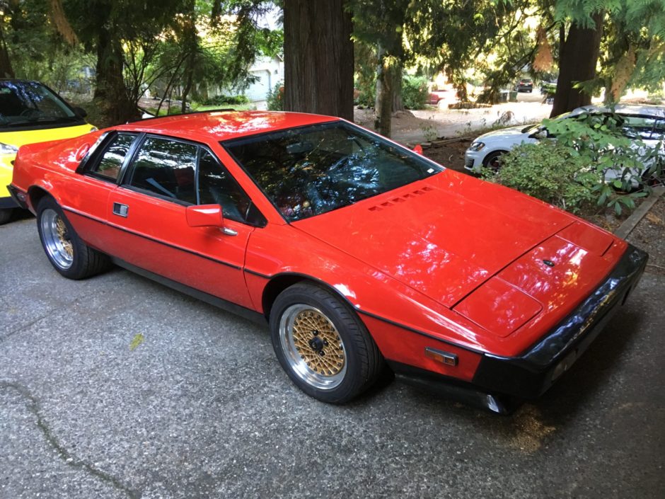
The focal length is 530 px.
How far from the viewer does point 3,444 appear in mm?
2754

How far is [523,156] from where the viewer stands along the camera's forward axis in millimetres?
5434

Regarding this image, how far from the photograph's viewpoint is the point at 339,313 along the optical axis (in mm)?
2660

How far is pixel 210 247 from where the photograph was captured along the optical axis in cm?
326

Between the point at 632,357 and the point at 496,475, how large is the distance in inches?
54.6

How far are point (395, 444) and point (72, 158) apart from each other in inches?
140

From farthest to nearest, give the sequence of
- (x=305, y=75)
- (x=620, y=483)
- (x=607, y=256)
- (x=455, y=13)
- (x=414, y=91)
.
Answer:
(x=414, y=91) → (x=455, y=13) → (x=305, y=75) → (x=607, y=256) → (x=620, y=483)

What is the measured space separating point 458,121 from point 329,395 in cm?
1743

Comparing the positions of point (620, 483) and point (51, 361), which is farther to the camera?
point (51, 361)

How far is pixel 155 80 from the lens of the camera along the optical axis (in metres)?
13.2

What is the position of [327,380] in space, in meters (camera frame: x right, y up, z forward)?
(-0.03, -0.73, 2.94)

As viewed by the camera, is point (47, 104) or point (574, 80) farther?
point (574, 80)

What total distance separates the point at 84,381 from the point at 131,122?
217 cm

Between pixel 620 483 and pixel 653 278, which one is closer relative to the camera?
pixel 620 483

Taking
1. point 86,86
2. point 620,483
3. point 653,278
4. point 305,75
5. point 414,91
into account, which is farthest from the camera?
point 414,91

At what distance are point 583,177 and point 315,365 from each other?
3471 mm

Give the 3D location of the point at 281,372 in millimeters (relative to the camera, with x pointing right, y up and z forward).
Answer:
(-315, -767, 3277)

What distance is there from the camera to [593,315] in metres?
2.58

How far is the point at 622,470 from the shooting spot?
238 centimetres

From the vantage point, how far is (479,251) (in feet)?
9.27

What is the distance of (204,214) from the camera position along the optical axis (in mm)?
2998

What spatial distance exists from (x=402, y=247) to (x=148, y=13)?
766 cm

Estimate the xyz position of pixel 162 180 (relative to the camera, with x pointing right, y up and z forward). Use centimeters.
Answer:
(-119, 48, 366)
